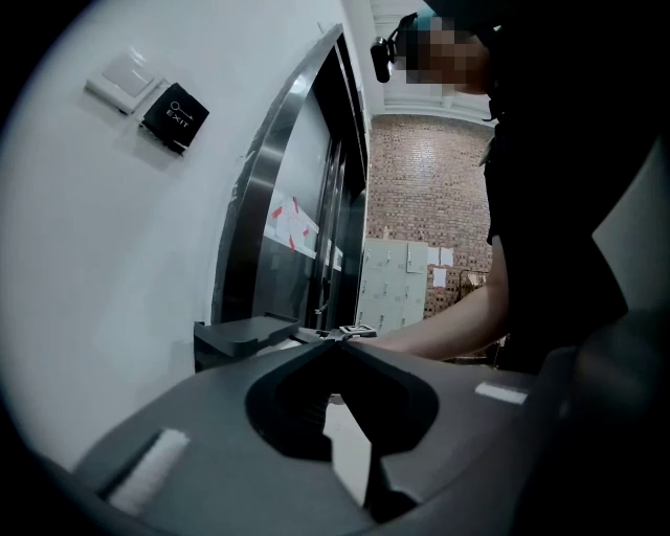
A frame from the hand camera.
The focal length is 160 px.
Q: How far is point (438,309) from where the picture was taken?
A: 6.7 ft
